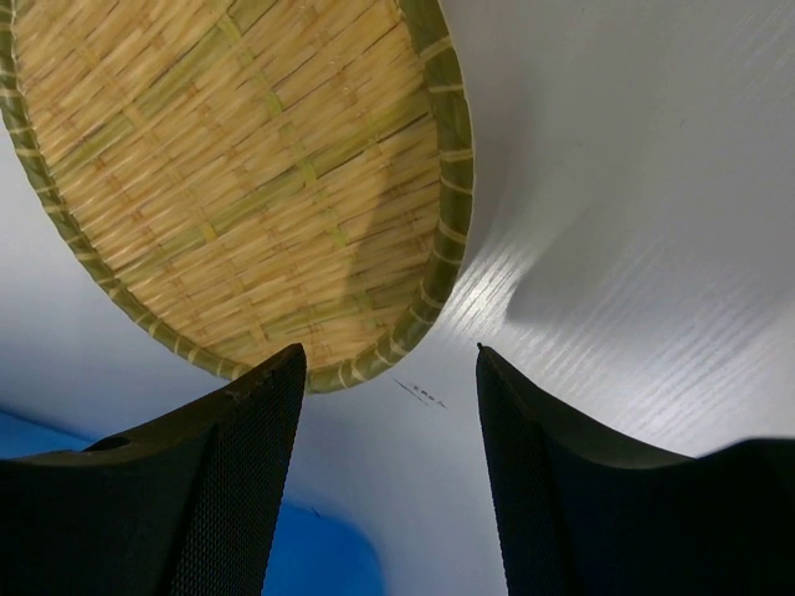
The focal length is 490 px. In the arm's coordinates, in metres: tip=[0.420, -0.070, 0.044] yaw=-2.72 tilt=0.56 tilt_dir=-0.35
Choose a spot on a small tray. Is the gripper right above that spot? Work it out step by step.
Small tray: at (236, 174)
Spot straight below the gripper: (395, 349)
Offset right in the image ≈ -0.064 m
Offset up in the image ≈ 0.046 m
Image right, in the arm's axes = (cos(yaw), sin(yaw)) = (cos(-2.72), sin(-2.72)) = (-0.912, -0.409)
Image up, in the arm's axes = (-sin(yaw), cos(yaw)) = (0.409, -0.912)
Move = offset right × image right + offset up × image up = -0.064 × (-0.912, -0.409) + 0.046 × (0.409, -0.912) = (0.077, -0.016) m
New position = tip + move = (0.420, -0.070) + (0.077, -0.016) = (0.497, -0.086) m
Length of the move = √(0.077² + (-0.016)²) = 0.079 m
Lined up (within 0.02 m)? 0.079 ≥ 0.02, so no
